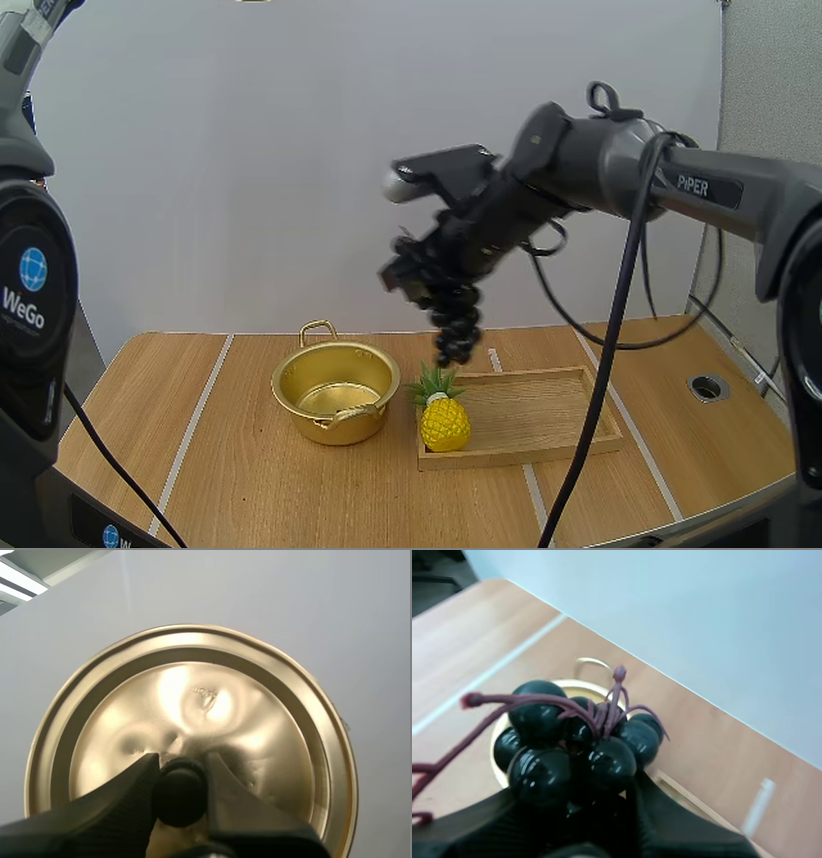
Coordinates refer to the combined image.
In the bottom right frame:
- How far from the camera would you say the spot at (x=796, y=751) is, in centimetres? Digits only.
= 35.4
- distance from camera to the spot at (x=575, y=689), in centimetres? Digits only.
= 30.8
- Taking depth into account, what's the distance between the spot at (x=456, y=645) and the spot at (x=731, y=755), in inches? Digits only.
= 18.9
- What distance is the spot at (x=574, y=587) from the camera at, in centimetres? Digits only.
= 38.8
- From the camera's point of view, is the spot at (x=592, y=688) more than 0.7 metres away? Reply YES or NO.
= NO
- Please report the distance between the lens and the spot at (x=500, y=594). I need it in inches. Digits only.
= 19.3
